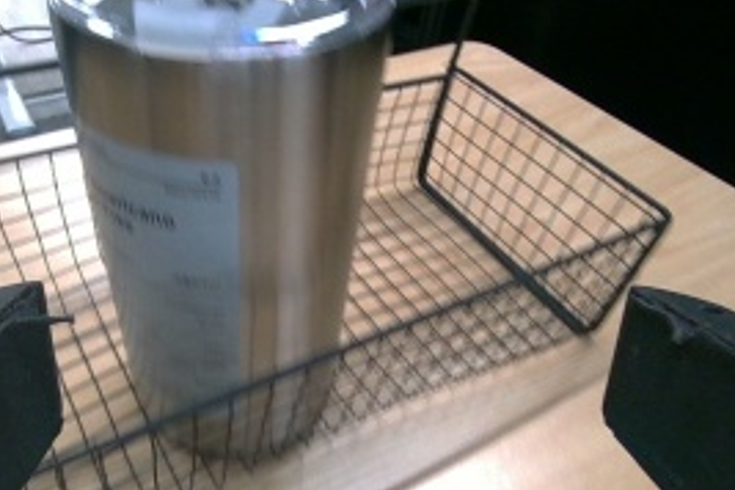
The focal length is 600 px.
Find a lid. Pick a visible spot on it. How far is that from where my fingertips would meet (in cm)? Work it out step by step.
Where the fingertips would meet: at (348, 351), depth: about 11.2 cm
Lid: at (227, 31), depth: about 12.7 cm
Forward = object depth - fingertip depth = 12.7 - 11.2 = 1.5 cm
Right of the fingertips: about -2.5 cm
Down from the fingertips: about -6.8 cm
Distance = sqrt(forward^2 + right^2 + down^2) = sqrt(1.5^2 + (-2.5)^2 + (-6.8)^2) = 7.4 cm
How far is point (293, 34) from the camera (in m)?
0.130
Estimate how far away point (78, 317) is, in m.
0.295
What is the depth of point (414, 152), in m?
0.414
